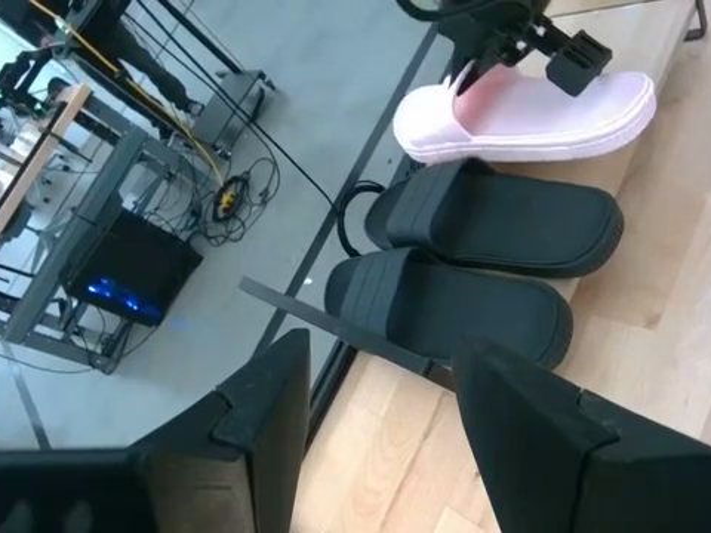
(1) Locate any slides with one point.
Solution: [488, 252]
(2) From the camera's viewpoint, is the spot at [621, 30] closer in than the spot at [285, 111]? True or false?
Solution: True.
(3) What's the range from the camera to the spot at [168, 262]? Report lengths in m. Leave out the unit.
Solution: 2.376
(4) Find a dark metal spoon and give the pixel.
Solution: No dark metal spoon in view.
